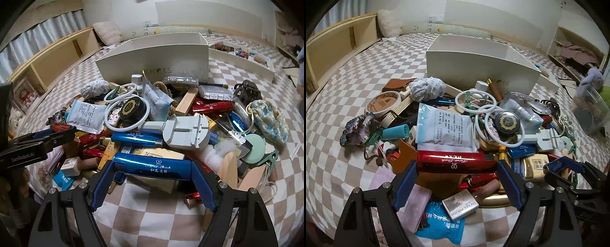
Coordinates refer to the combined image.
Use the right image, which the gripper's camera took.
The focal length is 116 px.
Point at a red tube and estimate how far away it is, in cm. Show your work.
Location: (456, 162)
Opposite edges: (456, 173), (457, 152)
Span in the image = sqrt((457 - 456)**2 + (173 - 152)**2) = 21 px
Physical span ~ 1.9 cm
Distance = focal length * physical span / span in the image = 116 * 1.9 / 21 = 10.5 cm
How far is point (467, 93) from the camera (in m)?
0.219
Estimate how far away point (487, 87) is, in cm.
23.2
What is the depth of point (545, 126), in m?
0.211
